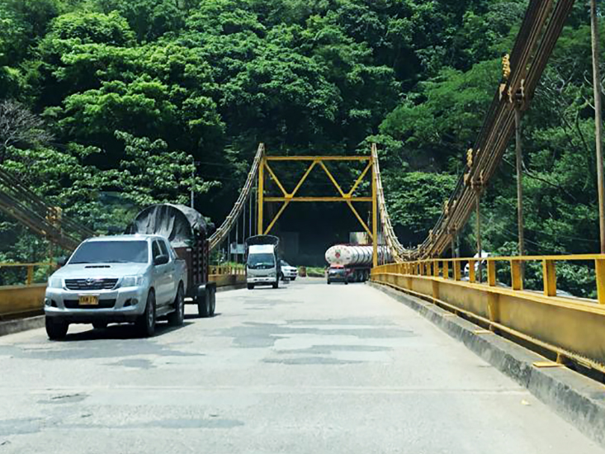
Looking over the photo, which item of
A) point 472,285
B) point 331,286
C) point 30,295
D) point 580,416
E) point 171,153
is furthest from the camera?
point 171,153

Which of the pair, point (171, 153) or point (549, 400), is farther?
point (171, 153)

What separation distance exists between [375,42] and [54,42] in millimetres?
30698

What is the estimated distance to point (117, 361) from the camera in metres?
9.64

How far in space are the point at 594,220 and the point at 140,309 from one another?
33555mm

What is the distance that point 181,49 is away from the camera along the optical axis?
193 ft

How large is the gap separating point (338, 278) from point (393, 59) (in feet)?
92.6

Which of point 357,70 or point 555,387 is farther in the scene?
point 357,70

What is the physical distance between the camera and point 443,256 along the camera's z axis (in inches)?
1712

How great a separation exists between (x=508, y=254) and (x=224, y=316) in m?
28.1

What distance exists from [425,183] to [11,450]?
5781 centimetres

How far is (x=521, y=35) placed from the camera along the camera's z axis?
15.0 m

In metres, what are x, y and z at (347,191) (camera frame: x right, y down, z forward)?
(4.16, -3.27, 67.78)

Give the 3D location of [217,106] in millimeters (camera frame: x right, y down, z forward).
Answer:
(-6961, -9923, 60081)

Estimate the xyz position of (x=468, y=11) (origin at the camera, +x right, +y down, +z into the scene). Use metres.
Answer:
(16.33, -21.24, 71.29)

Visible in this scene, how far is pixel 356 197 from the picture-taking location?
220ft

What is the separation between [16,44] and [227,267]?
95.2 ft

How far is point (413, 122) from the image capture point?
61122 mm

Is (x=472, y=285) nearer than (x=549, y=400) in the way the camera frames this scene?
No

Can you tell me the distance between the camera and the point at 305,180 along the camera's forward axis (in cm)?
6915

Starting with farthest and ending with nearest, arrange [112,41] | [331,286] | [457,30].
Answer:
[457,30] → [112,41] → [331,286]

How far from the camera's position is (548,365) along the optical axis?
24.0ft

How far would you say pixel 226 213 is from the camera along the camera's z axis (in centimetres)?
6523
